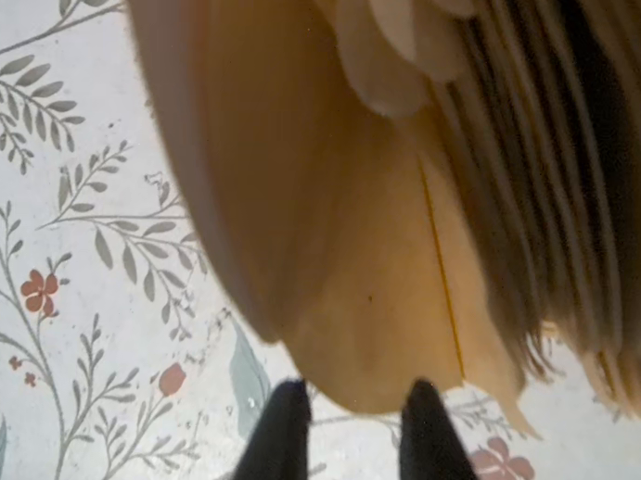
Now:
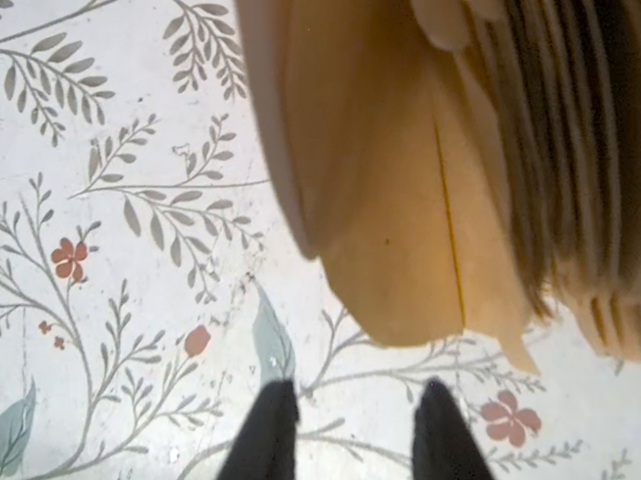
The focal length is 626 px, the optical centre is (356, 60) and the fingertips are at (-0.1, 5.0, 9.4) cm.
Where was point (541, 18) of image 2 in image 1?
[511, 71]
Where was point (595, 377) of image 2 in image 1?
[591, 424]
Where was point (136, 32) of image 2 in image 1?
[107, 55]
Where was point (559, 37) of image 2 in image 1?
[533, 93]
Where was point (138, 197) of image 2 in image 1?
[110, 228]
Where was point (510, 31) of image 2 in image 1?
[477, 86]
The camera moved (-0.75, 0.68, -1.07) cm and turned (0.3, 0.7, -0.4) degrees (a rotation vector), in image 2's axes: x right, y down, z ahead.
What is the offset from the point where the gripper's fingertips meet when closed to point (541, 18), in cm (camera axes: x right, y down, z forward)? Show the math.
In image 1: (511, 71)
Lens distortion: small
Without the rotation = (511, 71) rotated by (-0.3, -0.7, 0.4) degrees = (503, 75)
Parallax in y = 75 - 18 = 57 px
Pixels from centre = 75 - 60 = 15 px
Depth = (focal length * move down - pixels from centre * move ahead) / parallax = (626 * 0.68 - 15 * (-1.07)) / 57 = (425.68 - (-16.05)) / 57 = 441.73 / 57 = 7.7 cm
Right of the camera = (x - centre x) * depth / focal length = (541 - 356) * 7.7 / 626 = 2.3 cm
Down from the camera = (y - centre y) * depth / focal length = (18 - 60) * 7.7 / 626 = -0.5 cm
From the fingertips = (right, down, depth) - fingertips = (2.3, -0.5, 7.7) - (-0.1, 5.0, 9.4) = (2.4, -5.5, -1.7) cm
Between the fingers? no
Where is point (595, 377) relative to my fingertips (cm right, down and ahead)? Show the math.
In image 1: (591, 424)
Lens distortion: small
Without the rotation = (591, 424) rotated by (-0.3, -0.7, 0.4) degrees = (580, 428)
Parallax in y = 428 - 377 = 51 px
Pixels from centre = 428 - 60 = 368 px
Depth = (focal length * move down - pixels from centre * move ahead) / parallax = (626 * 0.68 - 368 * (-1.07)) / 51 = (425.68 - (-393.76)) / 51 = 819.44 / 51 = 16.1 cm
Right of the camera ~ 6.2 cm
Down from the camera ~ 7.7 cm
From the fingertips = (right, down, depth) - fingertips = (6.2, 7.7, 16.1) - (-0.1, 5.0, 9.4) = (6.3, 2.7, 6.7) cm
Between the fingers? no
